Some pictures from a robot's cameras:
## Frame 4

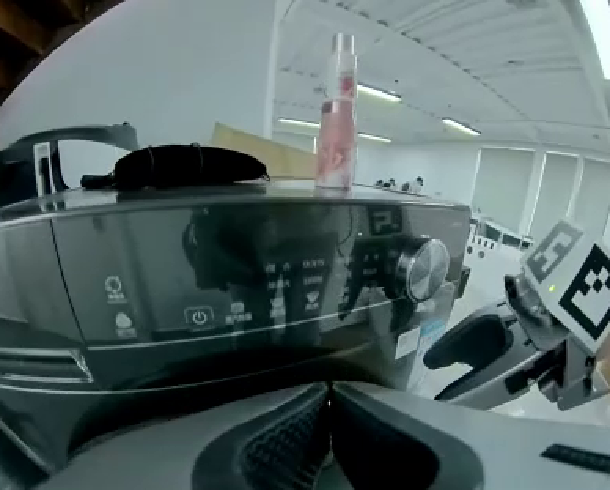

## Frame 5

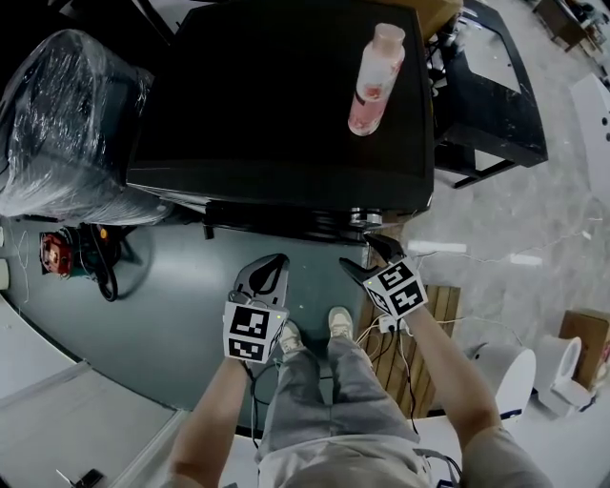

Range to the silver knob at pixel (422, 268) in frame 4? roughly 8.0 inches
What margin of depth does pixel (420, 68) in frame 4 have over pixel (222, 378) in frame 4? roughly 98.9 inches
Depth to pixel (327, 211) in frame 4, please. roughly 6.8 inches
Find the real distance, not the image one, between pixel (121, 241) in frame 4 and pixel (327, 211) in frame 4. roughly 5.4 inches
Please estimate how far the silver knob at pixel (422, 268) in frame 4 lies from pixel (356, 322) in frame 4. roughly 3.1 inches
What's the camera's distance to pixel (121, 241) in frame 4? roughly 5.0 inches
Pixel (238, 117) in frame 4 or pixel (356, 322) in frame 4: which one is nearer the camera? pixel (356, 322) in frame 4
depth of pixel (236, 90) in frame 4 roughly 52.1 inches
